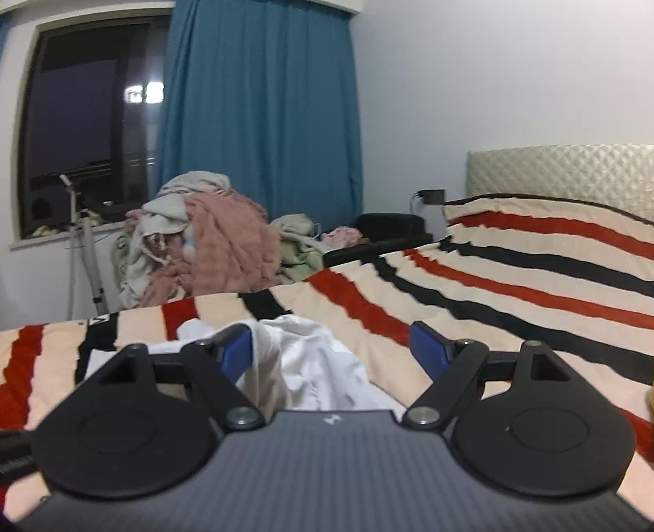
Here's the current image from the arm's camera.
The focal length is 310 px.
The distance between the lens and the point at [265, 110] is 177 cm.
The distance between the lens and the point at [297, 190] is 199 cm.
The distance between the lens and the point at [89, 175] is 145 cm.
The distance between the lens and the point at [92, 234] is 121 cm.
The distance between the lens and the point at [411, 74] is 160 cm.
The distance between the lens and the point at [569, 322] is 51 cm.
